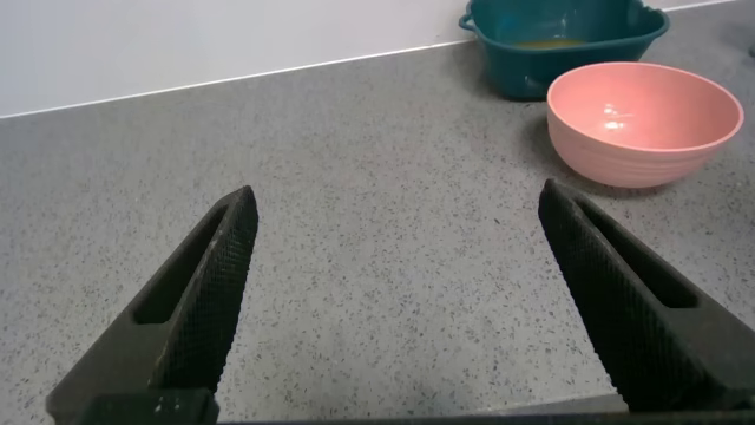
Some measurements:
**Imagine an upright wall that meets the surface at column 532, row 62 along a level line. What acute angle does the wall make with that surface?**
around 20°

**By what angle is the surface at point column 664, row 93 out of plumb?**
around 23°

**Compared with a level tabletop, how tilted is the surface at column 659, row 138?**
around 46°

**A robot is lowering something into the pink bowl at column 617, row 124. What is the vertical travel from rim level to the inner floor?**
around 2.2 inches

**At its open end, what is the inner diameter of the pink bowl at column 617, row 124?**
around 5.2 inches

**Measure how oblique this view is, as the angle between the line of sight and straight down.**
around 45°

